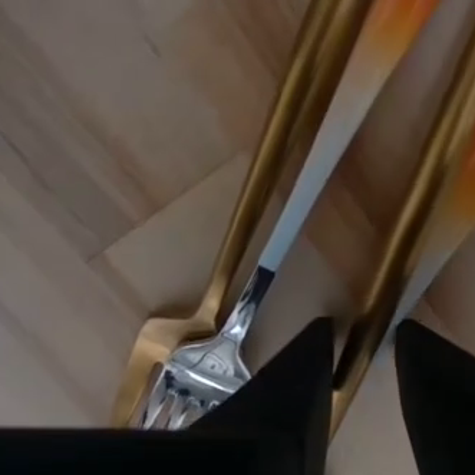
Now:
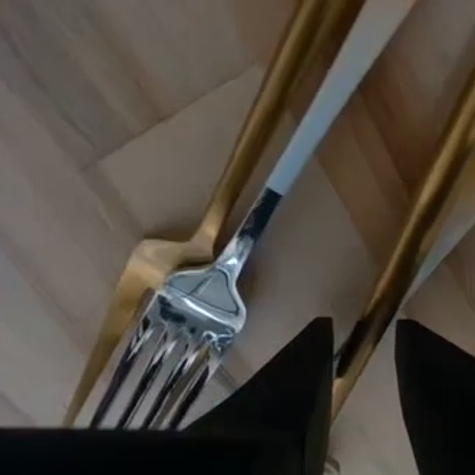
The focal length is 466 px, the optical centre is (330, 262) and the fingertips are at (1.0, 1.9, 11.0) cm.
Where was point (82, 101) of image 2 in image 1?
[85, 199]
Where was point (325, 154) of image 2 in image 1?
[310, 229]
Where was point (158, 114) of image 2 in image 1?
[154, 204]
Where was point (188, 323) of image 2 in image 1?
[194, 395]
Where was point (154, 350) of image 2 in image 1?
[165, 423]
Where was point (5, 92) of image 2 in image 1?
[13, 194]
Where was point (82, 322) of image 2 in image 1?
[94, 396]
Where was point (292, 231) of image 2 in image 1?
[286, 300]
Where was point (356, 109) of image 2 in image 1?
[334, 183]
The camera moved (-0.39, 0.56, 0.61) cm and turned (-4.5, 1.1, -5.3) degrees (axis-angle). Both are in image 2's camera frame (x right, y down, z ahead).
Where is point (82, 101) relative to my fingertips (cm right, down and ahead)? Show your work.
In image 1: (85, 199)
Lens distortion: small
Without the rotation = (85, 199) rotated by (4.5, -1.1, 5.3) degrees = (78, 137)
Shift in y = 137 − 101 = 36 px
Pixels from centre = 137 − 262 = -125 px
Depth = (focal length × move down − pixels from centre × move ahead) ÷ shift = (466 × 0.56 − (-125) × 0.61) ÷ 36 = (260.96 − (-76.25)) ÷ 36 = 337.21 ÷ 36 = 9.4 cm
Right of the camera = (x − centre x) × depth ÷ focal length = (82 − 330) × 9.4 ÷ 466 = -5.0 cm
Down from the camera = (y − centre y) × depth ÷ focal length = (101 − 262) × 9.4 ÷ 466 = -3.2 cm
From the fingertips = (right, down, depth) − fingertips = (-5.0, -3.2, 9.4) − (1.0, 1.9, 11.0) = (-6.0, -5.1, -1.6) cm
Is that point where the fingertips would close? no
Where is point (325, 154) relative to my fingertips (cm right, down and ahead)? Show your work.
In image 1: (310, 229)
Lens distortion: small
Without the rotation = (310, 229) rotated by (4.5, -1.1, 5.3) degrees = (306, 190)
Shift in y = 190 − 154 = 36 px
Pixels from centre = 190 − 262 = -72 px
Depth = (focal length × move down − pixels from centre × move ahead) ÷ shift = (466 × 0.56 − (-72) × 0.61) ÷ 36 = (260.96 − (-43.92)) ÷ 36 = 304.88 ÷ 36 = 8.5 cm
Right of the camera = (x − centre x) × depth ÷ focal length = (325 − 330) × 8.5 ÷ 466 = -0.1 cm
Down from the camera = (y − centre y) × depth ÷ focal length = (154 − 262) × 8.5 ÷ 466 = -2.0 cm
From the fingertips = (right, down, depth) − fingertips = (-0.1, -2.0, 8.5) − (1.0, 1.9, 11.0) = (-1.1, -3.9, -2.5) cm
Is that point where the fingertips would close? no
